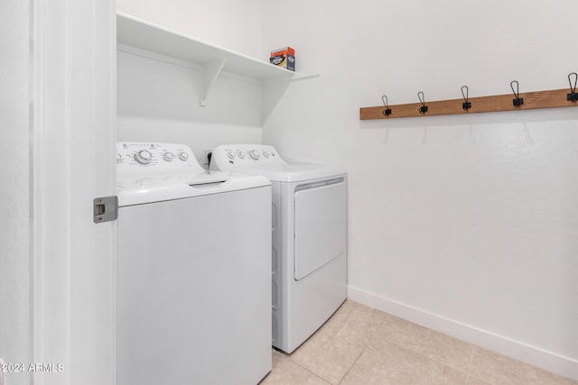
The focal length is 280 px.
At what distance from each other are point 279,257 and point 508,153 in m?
1.28

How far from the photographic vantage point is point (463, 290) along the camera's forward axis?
159 centimetres

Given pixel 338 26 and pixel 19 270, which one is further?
pixel 338 26

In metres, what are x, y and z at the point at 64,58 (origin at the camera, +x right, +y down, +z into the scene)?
(-0.46, -0.28, 0.58)

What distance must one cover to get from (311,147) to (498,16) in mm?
1265

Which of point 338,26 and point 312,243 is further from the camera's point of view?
point 338,26

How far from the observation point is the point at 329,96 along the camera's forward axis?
2.03 meters

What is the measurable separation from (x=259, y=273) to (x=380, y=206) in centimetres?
98

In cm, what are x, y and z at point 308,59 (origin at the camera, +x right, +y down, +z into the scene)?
(15, -101, 213)

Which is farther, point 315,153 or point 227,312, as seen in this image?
point 315,153

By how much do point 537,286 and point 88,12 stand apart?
2.02 m

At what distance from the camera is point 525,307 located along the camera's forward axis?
1423 mm

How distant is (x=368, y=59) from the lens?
6.08 ft

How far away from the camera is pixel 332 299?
182 cm

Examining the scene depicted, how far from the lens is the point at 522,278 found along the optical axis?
1429mm

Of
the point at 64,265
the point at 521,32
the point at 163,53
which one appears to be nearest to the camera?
the point at 64,265

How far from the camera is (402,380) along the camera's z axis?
51.1 inches

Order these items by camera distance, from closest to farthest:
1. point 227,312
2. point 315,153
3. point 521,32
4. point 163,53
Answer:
1. point 227,312
2. point 521,32
3. point 163,53
4. point 315,153

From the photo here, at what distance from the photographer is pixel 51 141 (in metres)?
0.58

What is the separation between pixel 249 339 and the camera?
1.21 m

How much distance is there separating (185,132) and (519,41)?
6.33ft

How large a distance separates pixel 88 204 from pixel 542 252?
1858mm

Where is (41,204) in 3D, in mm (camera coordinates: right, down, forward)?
(-502, 24, 575)
